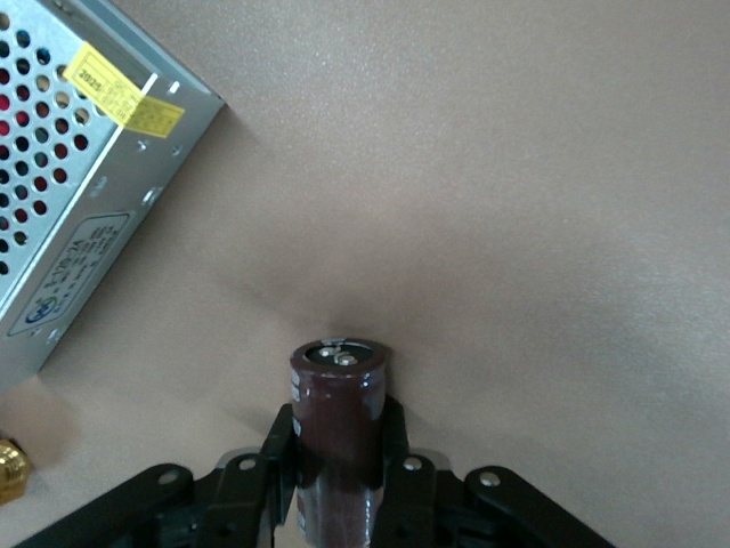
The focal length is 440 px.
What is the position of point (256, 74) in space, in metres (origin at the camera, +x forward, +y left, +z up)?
(0.138, 0.035, 0.064)

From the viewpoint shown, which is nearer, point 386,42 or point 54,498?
point 386,42

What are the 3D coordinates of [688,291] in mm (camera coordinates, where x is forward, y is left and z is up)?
(137, -100, -4)

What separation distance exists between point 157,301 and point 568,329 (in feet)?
0.464

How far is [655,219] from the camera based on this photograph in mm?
134

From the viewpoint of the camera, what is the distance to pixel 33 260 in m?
0.118

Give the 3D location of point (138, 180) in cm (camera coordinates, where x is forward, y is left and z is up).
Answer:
(13.1, 6.8, 2.9)

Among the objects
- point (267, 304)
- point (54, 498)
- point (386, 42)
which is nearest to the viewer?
point (386, 42)

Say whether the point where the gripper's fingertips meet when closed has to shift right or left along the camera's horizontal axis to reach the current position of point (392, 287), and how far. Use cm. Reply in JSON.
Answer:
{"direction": "right", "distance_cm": 1.8}

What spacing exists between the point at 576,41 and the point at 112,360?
7.42 inches

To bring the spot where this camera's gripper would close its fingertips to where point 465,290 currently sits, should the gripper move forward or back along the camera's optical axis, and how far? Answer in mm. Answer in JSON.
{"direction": "back", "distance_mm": 20}

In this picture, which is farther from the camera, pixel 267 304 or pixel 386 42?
pixel 267 304

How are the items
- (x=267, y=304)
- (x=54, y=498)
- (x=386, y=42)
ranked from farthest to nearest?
(x=54, y=498) > (x=267, y=304) > (x=386, y=42)

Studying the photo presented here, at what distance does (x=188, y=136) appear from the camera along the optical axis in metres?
0.136

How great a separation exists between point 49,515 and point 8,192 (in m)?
0.144

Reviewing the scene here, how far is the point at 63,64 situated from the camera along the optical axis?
106mm

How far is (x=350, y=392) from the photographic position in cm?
12.7

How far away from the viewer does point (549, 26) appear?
12.6 centimetres

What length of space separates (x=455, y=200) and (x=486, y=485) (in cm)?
8.2

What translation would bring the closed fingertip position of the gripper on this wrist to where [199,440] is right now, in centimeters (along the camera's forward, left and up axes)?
(0.3, 5.4, 0.1)

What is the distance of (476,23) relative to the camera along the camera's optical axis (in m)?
0.128

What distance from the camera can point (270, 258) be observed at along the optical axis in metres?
0.150

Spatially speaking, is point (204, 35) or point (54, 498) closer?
point (204, 35)

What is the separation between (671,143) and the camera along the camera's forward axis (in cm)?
12.9

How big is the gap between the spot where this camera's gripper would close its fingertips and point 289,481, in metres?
0.032

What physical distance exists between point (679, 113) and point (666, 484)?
0.121m
